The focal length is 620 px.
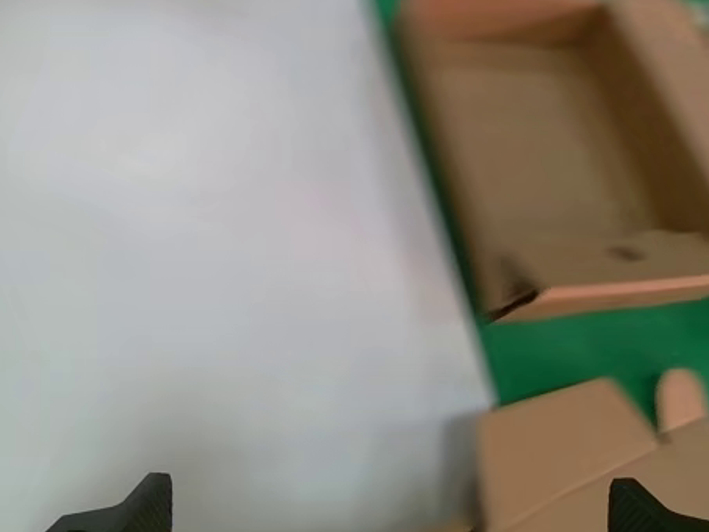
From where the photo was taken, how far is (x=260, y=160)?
0.368 metres

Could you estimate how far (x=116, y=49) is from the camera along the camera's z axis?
0.368m

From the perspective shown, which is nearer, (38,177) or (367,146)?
(38,177)

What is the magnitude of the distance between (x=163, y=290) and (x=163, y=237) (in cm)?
3.1

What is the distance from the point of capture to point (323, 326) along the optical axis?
13.20 inches

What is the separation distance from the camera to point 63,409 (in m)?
0.274

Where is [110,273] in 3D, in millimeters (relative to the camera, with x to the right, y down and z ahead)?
(-122, 3, 307)

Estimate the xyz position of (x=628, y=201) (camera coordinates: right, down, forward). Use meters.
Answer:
(0.207, -0.049, 0.461)

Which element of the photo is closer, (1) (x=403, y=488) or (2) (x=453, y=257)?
(1) (x=403, y=488)

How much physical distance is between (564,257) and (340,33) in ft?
0.745

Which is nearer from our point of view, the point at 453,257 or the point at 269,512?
the point at 269,512

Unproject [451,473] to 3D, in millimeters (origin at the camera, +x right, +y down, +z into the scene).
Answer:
(50, 107, 325)

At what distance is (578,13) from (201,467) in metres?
0.435

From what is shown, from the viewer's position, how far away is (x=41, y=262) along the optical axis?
0.977 feet

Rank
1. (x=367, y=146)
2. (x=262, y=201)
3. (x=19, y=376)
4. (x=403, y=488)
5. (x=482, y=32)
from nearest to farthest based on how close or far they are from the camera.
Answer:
(x=19, y=376) < (x=403, y=488) < (x=262, y=201) < (x=367, y=146) < (x=482, y=32)

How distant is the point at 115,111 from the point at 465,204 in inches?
8.44

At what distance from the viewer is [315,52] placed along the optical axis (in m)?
0.425

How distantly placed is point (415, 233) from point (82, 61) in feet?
0.742

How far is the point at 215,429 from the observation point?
29.3cm

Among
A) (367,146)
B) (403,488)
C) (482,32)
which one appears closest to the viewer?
(403,488)

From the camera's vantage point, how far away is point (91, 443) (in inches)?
10.71

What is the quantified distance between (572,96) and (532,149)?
78 millimetres

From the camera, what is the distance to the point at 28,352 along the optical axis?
27.9 centimetres
